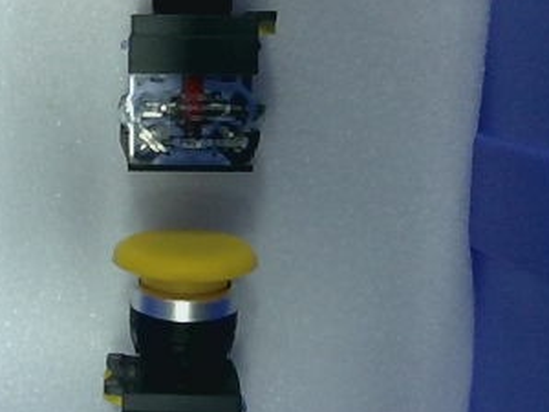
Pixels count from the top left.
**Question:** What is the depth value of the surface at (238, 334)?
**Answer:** 25.7 cm

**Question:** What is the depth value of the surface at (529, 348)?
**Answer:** 22.8 cm

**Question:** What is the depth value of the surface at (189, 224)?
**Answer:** 24.7 cm

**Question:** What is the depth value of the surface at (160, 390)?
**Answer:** 22.4 cm

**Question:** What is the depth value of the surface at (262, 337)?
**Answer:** 25.8 cm

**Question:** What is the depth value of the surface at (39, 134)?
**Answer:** 23.8 cm

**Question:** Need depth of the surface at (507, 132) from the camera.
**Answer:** 23.3 cm

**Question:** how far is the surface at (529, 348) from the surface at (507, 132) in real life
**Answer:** 5.6 cm

